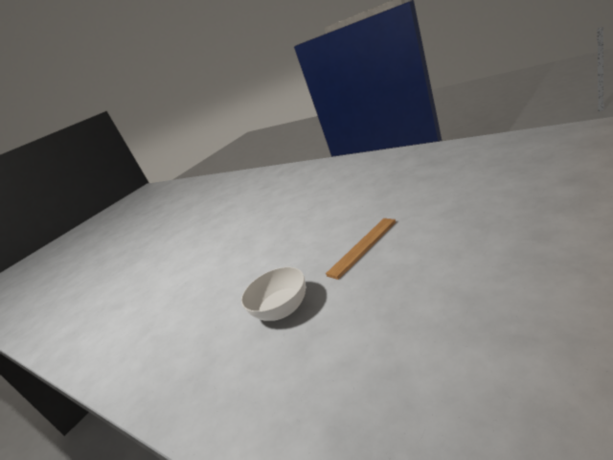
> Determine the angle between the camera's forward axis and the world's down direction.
Roughly 64°.
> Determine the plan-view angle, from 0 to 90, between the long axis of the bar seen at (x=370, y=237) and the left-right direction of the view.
Roughly 45°.
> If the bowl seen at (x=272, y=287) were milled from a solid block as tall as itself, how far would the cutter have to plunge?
Roughly 0.04 metres.
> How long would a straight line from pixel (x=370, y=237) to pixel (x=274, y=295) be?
Roughly 0.22 metres.
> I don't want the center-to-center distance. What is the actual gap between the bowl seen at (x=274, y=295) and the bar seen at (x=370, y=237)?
Roughly 0.05 metres.
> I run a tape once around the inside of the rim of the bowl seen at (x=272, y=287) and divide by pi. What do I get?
Roughly 0.11 metres.
